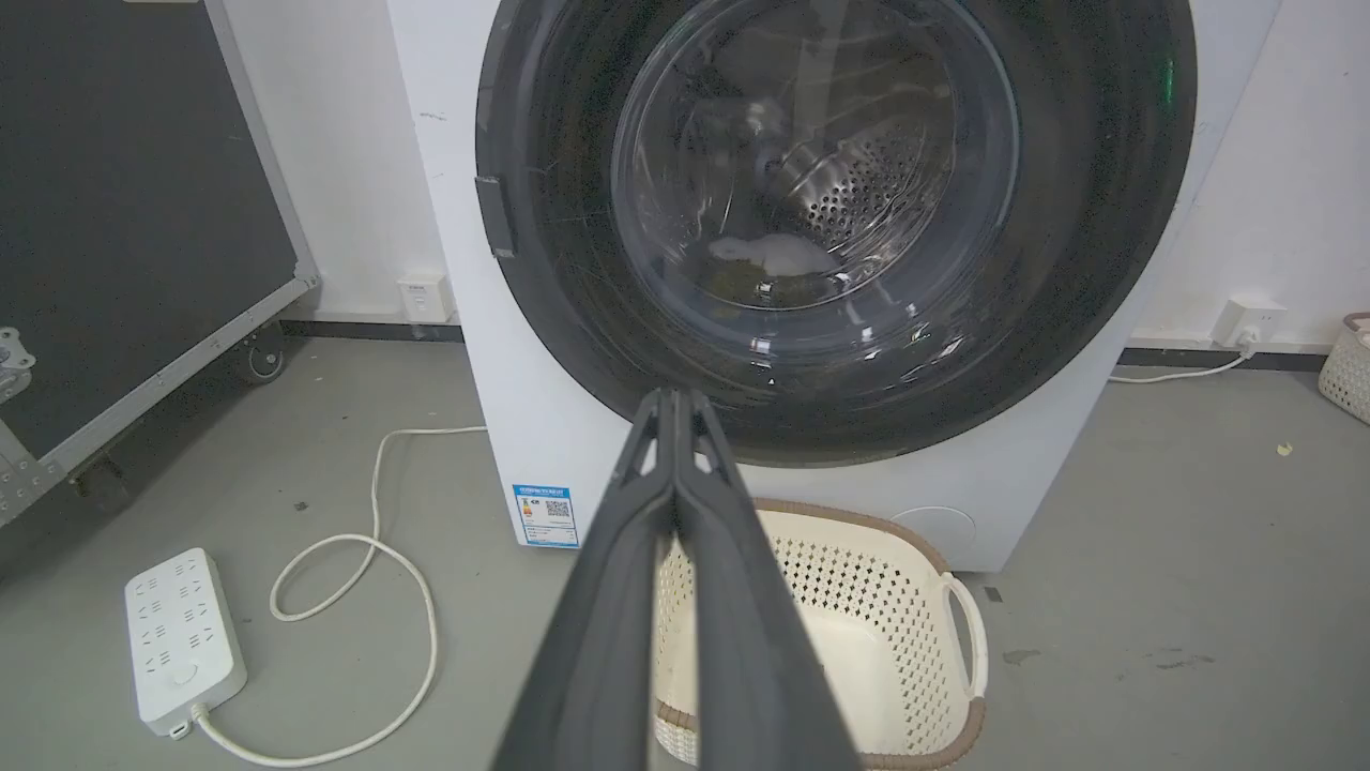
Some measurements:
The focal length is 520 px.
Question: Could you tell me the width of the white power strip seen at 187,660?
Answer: 11.1cm

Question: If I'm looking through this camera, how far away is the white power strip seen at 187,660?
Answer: 55.4cm

